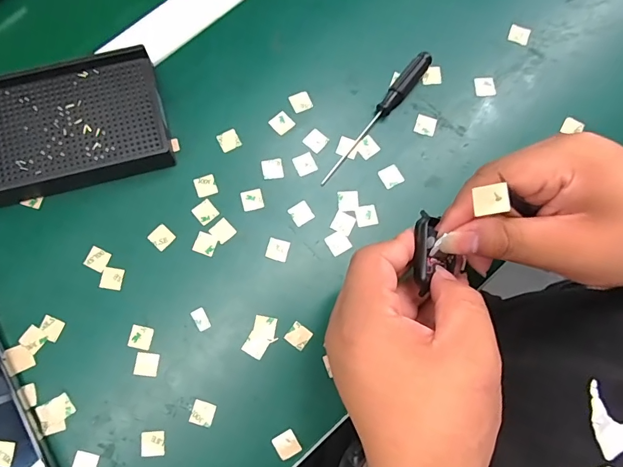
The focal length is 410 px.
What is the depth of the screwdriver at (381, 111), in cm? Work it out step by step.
Edge pixels: (430, 53), (320, 183)
Actual size across the line of sight ≈ 13.0 cm
Apparent size = √((430 - 320)² + (183 - 53)²) = 170 px
Depth = focal length × actual size / apparent size = 410 × 13.0 / 170 = 31.4 cm
